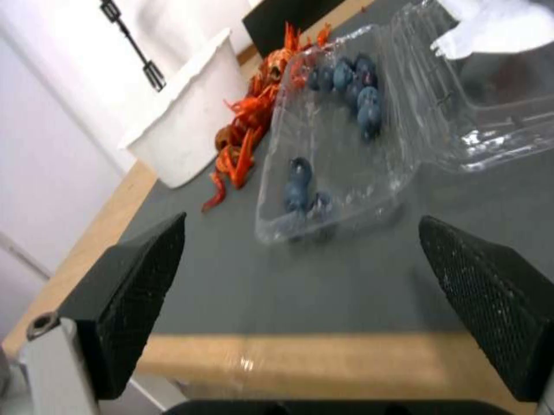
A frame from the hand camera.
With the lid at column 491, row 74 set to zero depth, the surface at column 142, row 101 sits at 33.2 in.
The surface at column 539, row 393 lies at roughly 2.8 in from the camera.
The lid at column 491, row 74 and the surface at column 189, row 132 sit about 13.4 in from each other.
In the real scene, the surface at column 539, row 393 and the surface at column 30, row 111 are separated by 53.6 in, point to point.
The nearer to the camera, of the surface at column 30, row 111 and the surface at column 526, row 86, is the surface at column 526, row 86.
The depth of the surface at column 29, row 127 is 38.9 in.
